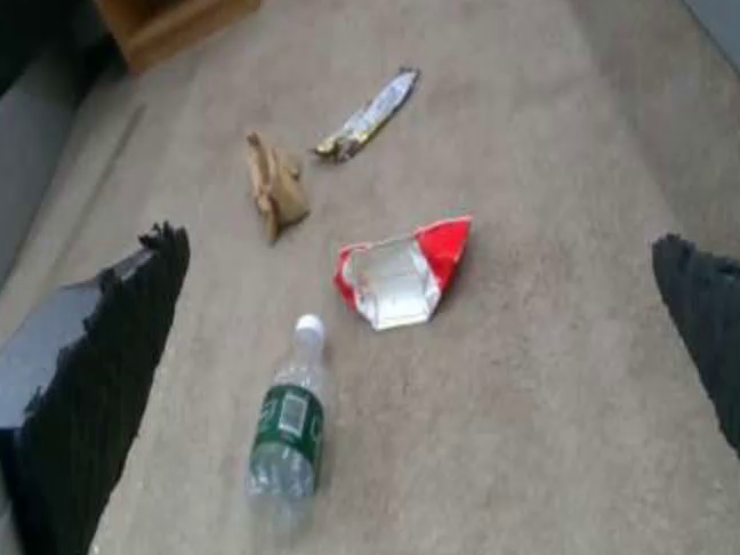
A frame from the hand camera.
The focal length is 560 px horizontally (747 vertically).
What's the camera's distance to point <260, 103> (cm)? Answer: Around 110.1 centimetres.
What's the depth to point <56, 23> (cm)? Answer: Around 142.8 centimetres.
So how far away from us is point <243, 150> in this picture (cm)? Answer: Around 101.0 centimetres.
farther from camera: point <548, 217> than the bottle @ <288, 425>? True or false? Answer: True.
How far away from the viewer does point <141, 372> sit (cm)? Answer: Around 9.3 centimetres.
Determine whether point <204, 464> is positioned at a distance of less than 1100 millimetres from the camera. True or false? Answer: True.
